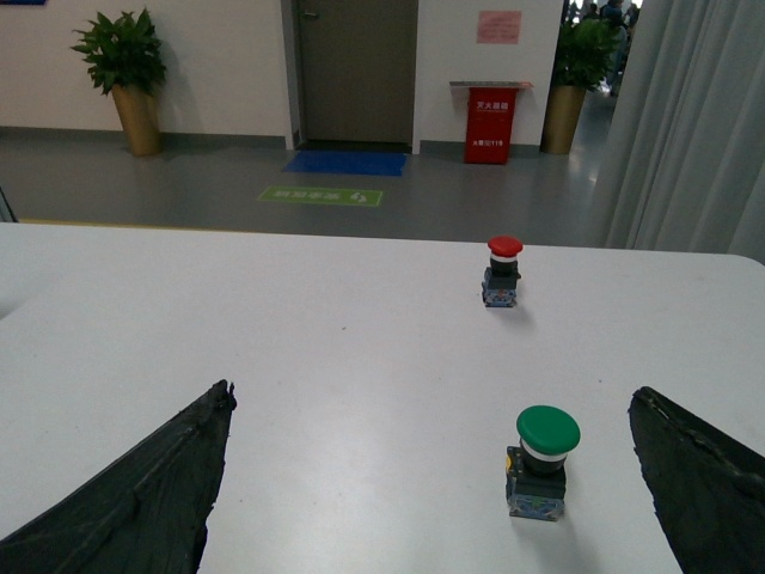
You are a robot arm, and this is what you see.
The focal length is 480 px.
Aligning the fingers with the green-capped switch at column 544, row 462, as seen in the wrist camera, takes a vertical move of 159 mm down.
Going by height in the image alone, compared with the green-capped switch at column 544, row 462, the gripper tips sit higher.
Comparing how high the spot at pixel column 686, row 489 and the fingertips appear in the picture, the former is lower.
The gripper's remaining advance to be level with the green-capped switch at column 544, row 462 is 119 mm.
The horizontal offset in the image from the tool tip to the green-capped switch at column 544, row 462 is 88 mm right.
